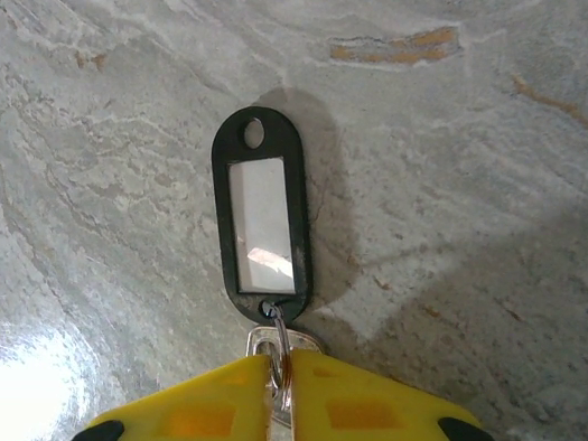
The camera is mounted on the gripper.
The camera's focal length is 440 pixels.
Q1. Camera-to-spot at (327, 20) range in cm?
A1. I'd say 8.6 cm.

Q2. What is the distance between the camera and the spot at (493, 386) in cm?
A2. Estimated at 8.4 cm.

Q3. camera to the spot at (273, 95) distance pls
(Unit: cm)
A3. It's roughly 9.4 cm from the lens.

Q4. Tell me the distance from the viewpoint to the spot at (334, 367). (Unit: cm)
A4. Somewhere near 8.3 cm.

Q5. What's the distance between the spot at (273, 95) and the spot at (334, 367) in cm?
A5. It's about 5.7 cm.

